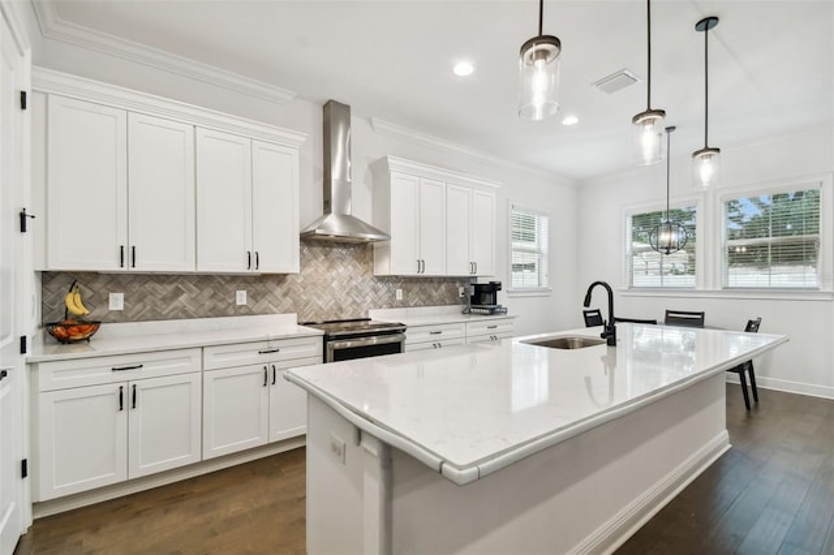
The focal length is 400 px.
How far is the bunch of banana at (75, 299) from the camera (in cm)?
253.3
